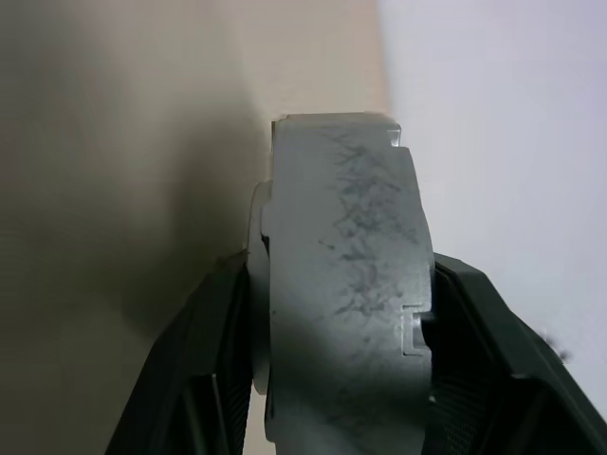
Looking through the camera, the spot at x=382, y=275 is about 6.7 cm away.
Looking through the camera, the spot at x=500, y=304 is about 6.8 cm away.
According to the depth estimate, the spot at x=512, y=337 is 6.2 cm from the camera.
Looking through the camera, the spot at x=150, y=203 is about 9.3 cm away.
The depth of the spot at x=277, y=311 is 6.5 cm.
